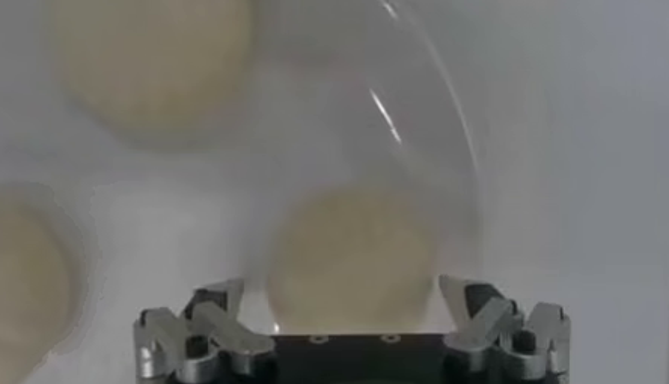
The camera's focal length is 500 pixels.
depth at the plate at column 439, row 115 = 246 millimetres
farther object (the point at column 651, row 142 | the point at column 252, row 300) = the point at column 651, row 142
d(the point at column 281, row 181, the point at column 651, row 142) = 233 millimetres
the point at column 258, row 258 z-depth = 238 millimetres
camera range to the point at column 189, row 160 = 220 millimetres
